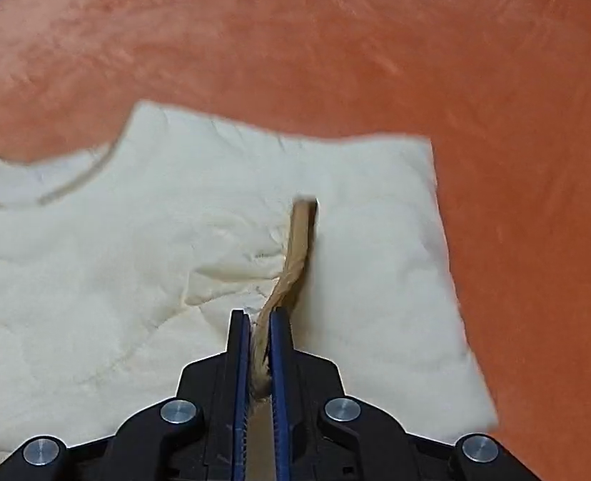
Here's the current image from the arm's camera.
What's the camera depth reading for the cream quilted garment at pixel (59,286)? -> 238 millimeters
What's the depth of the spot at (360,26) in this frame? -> 480 millimeters
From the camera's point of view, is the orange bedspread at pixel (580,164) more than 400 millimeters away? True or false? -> False
